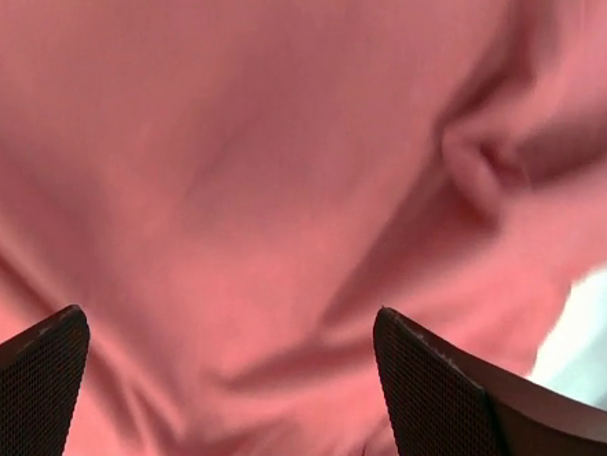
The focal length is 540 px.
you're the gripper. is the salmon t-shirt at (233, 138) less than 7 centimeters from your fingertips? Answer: yep
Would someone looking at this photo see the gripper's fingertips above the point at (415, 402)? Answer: yep
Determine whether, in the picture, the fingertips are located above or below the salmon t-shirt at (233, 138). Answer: below
